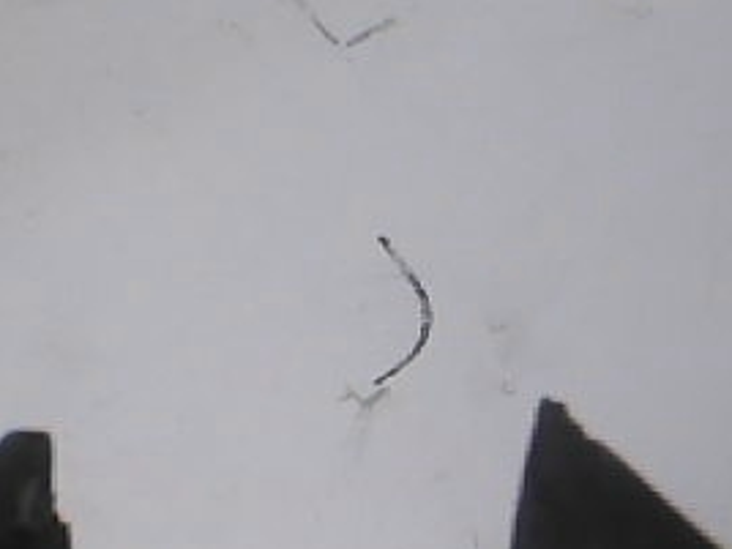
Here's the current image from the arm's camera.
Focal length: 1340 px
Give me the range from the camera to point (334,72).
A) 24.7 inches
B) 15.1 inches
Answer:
B)
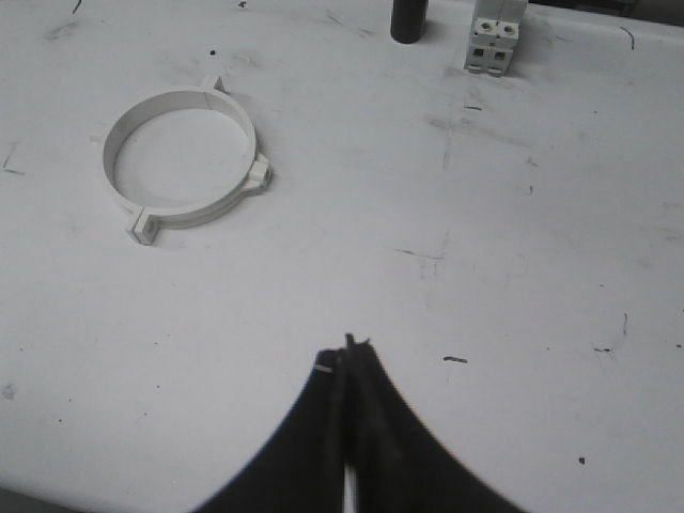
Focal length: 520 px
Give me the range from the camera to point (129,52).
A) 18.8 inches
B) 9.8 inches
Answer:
A)
